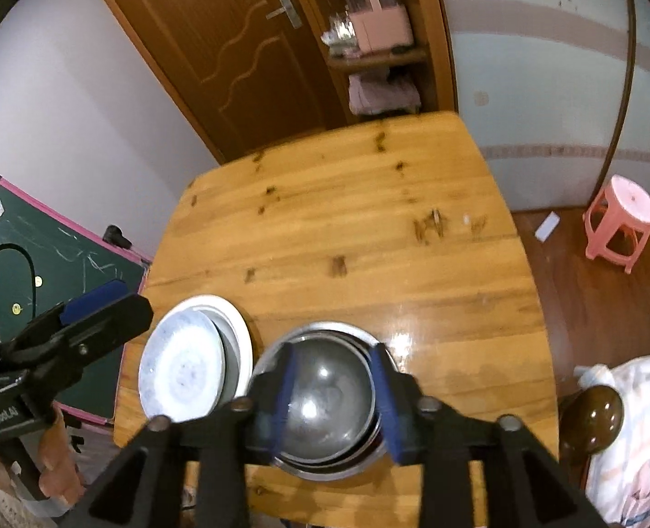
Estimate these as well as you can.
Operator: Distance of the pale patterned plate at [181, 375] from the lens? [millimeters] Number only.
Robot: 340
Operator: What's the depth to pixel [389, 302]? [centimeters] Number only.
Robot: 31.3
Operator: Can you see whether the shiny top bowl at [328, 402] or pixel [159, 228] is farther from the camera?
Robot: pixel [159, 228]
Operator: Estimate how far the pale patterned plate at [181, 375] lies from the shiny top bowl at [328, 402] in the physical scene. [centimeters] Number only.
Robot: 25.1
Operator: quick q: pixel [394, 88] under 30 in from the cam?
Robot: no
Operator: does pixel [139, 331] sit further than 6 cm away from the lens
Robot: yes
